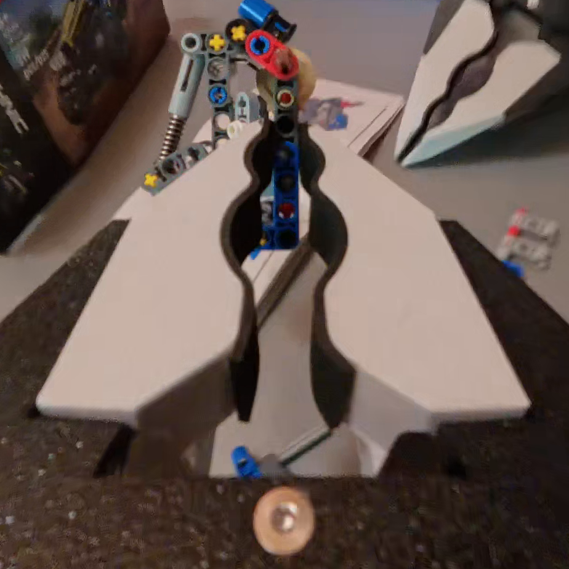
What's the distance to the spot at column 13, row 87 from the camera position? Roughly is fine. 26 centimetres.
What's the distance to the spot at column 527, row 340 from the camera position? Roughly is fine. 8 centimetres.
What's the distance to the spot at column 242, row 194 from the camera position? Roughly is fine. 10 centimetres.
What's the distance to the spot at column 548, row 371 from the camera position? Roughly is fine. 7 centimetres.
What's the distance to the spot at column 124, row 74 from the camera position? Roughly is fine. 36 centimetres.
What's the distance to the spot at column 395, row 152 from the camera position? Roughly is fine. 31 centimetres.
